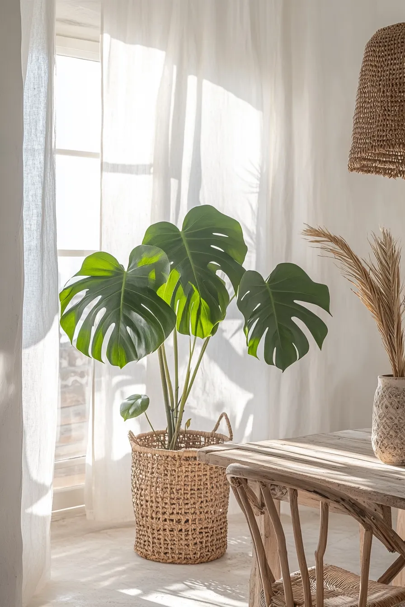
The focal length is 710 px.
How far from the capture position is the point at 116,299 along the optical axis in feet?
7.52

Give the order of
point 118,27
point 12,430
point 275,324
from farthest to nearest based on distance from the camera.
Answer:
point 118,27
point 275,324
point 12,430

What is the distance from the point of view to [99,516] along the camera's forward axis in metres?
3.09

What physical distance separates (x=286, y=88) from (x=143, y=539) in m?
2.21

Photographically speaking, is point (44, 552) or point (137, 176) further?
point (137, 176)

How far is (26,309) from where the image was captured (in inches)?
96.6

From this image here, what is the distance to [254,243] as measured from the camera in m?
3.41

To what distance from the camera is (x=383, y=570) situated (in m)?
2.74

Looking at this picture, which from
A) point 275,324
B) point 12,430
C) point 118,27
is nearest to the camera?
point 12,430

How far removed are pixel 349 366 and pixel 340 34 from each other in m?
1.65

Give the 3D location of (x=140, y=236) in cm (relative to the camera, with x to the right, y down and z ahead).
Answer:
(-27, -29, 311)

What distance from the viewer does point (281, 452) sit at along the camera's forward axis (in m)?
1.92

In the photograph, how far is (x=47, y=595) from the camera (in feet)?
8.02

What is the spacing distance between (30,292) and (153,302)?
0.48 metres

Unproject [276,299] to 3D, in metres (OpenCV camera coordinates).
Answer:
(0.27, -0.02, 2.56)

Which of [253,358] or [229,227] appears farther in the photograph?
[253,358]

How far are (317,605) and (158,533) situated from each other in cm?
141

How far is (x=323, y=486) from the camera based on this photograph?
1.37 meters

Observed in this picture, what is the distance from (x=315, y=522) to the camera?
3.38 metres

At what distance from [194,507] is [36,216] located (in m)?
1.24

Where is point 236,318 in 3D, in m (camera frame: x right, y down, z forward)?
(0.16, 0.07, 3.37)

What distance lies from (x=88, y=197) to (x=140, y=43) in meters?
0.73

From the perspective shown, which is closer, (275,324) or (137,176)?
(275,324)
